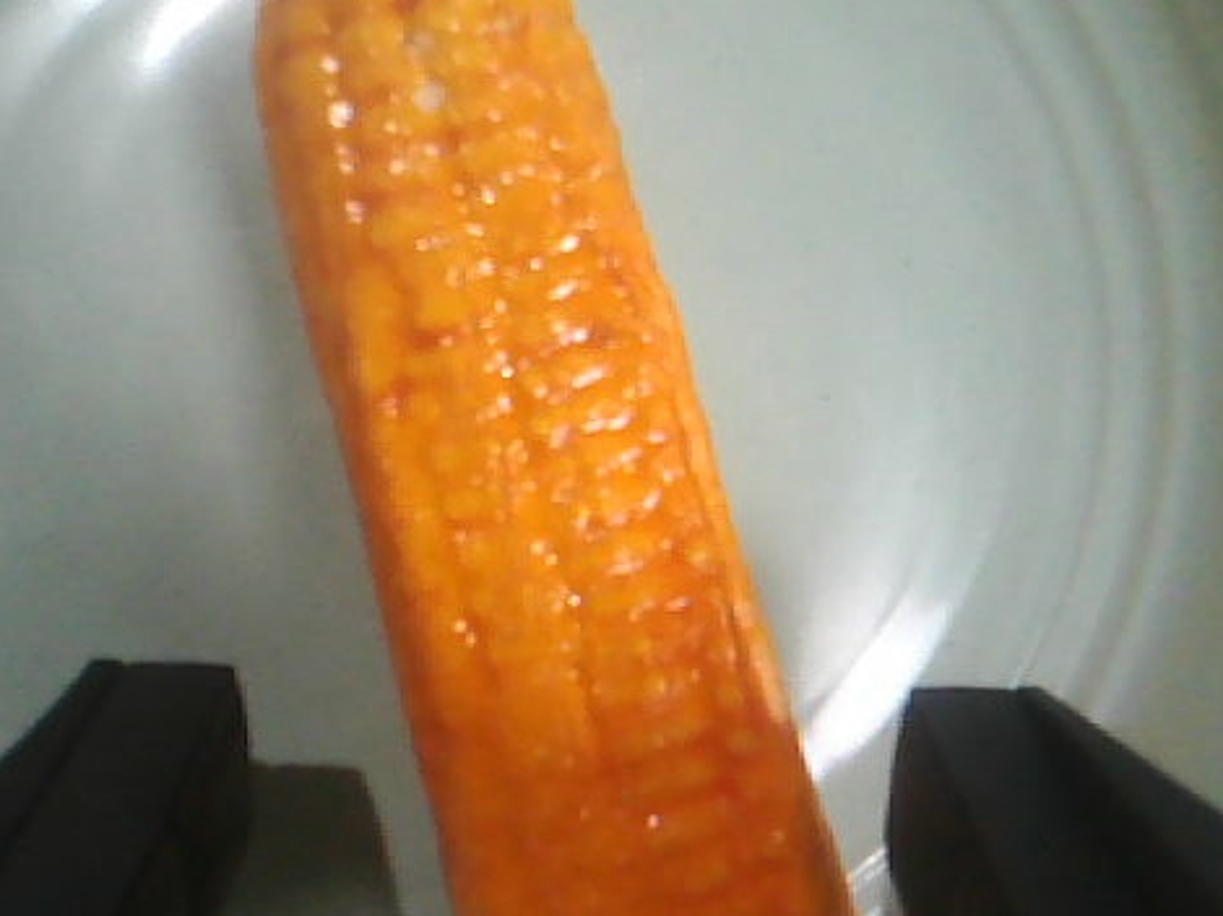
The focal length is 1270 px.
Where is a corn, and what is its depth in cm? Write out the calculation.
Position in the image: (651, 901)
Opposite edges: (373, 564), (719, 479)
Size in the image = √((719 − 373)² + (564 − 479)²) = 356 px
True size ≈ 3.3 cm
Distance from the camera = focal length × true size / size in the image = 1270 × 3.3 / 356 = 11.8 cm
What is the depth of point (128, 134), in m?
0.149
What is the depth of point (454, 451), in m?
0.114
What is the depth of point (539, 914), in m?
0.112
